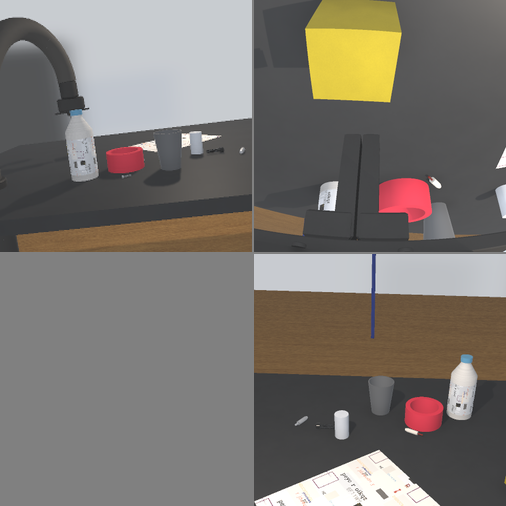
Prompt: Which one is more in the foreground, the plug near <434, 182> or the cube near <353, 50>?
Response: the cube

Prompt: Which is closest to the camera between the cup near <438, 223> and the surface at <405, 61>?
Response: the surface at <405, 61>

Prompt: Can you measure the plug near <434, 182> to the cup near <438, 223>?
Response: 122 millimetres

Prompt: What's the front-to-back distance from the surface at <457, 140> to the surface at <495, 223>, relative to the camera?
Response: 365 millimetres

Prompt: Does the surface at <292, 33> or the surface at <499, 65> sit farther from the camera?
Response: the surface at <499, 65>

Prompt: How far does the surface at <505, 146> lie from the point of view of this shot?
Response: 316 millimetres

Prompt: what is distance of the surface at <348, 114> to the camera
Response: 258 millimetres

